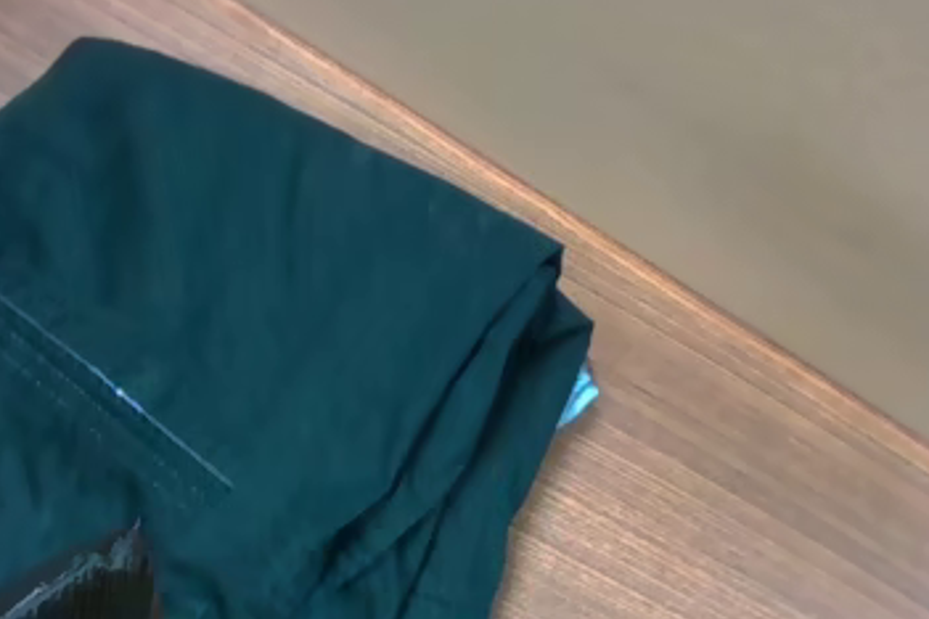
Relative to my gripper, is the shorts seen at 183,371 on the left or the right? Going by the photo, left.
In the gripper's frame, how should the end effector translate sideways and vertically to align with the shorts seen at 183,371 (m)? Go 0.164 m left and 0.124 m down.
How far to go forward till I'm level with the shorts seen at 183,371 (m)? About 0.230 m along the axis.
